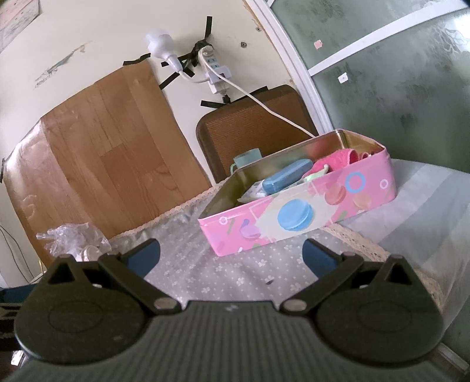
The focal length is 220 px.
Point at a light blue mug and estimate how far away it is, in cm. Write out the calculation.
Location: (252, 155)
Edges: (230, 167), (259, 151)
Size in the image = √((259 - 230)² + (167 - 151)²) = 33 px
Actual size ≈ 9.4 cm
Distance from the camera = focal length × actual size / size in the image = 220 × 9.4 / 33 = 62.7 cm
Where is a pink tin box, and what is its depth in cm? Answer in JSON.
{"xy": [234, 227], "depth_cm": 29.4}
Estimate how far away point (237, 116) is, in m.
0.609
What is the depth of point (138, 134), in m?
0.583
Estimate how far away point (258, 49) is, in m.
0.619
